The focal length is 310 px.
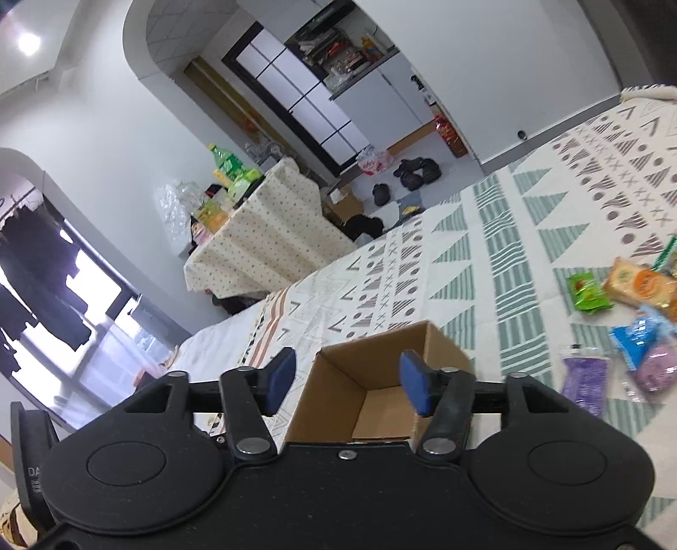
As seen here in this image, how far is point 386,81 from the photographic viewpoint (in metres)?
2.120

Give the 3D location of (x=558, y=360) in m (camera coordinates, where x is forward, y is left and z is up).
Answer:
(0.236, -0.193, -0.075)

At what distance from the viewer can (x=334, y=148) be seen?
3122 millimetres

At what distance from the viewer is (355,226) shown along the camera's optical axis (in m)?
1.683

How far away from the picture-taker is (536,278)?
316 mm

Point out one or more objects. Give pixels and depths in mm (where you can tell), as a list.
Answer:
- orange-labelled pack [639,287]
- window [96,285]
- cloth-covered table [262,237]: 926 mm
- open cardboard box [380,360]: 323 mm
- purple bar [586,380]: 183 mm
- blue packet [635,338]

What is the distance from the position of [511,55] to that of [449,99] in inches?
14.83

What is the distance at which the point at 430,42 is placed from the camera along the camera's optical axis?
1038 mm

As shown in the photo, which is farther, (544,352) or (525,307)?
(525,307)

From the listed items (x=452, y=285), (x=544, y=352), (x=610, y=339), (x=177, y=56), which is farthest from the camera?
(x=177, y=56)

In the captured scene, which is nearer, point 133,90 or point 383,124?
point 133,90

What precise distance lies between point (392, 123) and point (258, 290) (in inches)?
78.47

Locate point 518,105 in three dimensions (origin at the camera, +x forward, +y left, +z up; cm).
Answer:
(112.1, -77.2, 78.2)

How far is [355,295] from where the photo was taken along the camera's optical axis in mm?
601

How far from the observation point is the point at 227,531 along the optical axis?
3.4 cm

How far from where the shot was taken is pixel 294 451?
0.056 metres

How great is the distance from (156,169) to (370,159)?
1.599 m

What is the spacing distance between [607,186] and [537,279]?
17.7 cm
